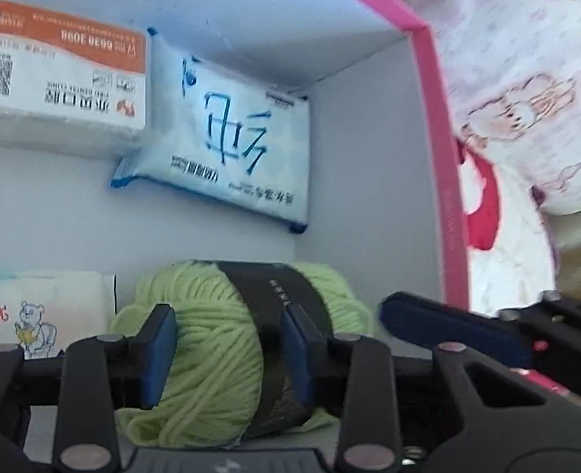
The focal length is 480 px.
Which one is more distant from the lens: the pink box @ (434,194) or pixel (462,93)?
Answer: Looks like pixel (462,93).
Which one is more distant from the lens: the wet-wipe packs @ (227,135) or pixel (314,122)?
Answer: Looks like pixel (314,122).
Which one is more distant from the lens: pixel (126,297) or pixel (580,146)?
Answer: Looks like pixel (580,146).
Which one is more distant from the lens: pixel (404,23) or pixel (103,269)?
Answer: Looks like pixel (404,23).
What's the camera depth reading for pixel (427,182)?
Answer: 229 mm from the camera.
